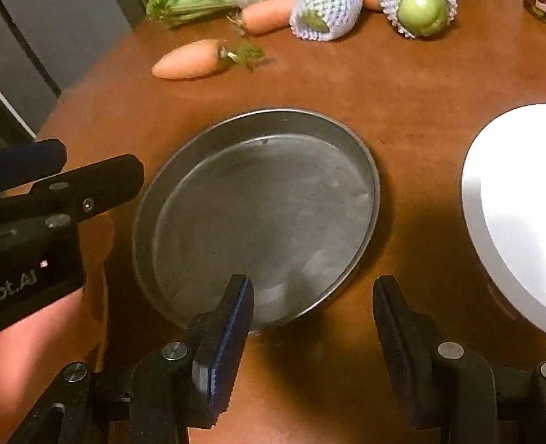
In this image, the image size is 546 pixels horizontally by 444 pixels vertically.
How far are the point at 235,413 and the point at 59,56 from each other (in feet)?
3.69

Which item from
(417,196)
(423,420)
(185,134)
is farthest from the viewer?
(185,134)

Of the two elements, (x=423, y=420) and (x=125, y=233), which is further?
(x=125, y=233)

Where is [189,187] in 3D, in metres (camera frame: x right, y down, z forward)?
(-0.054, -0.022, 0.219)

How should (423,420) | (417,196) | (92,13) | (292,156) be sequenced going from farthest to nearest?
(92,13)
(292,156)
(417,196)
(423,420)

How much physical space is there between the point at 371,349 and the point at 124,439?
140mm

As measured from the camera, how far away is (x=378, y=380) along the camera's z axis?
0.13m

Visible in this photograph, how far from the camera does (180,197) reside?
217mm

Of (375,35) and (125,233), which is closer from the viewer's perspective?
(125,233)

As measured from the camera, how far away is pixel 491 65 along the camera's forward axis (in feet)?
0.67

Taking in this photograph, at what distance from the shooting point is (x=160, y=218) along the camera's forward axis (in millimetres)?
209

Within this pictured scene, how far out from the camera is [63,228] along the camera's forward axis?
0.07 m

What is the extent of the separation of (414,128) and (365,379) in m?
0.15

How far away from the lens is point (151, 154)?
0.26m

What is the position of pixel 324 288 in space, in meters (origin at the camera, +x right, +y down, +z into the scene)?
(0.023, 0.031, 0.158)

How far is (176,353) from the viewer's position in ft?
0.26

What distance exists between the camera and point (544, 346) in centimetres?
11.2

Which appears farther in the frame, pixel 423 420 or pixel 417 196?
pixel 417 196

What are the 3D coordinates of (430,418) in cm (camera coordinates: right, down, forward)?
(3.3, 4.4, 6.2)

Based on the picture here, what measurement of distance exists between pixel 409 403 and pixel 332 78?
231 mm

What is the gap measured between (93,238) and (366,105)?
0.619ft

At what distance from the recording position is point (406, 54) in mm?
236

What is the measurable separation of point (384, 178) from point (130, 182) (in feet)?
0.43
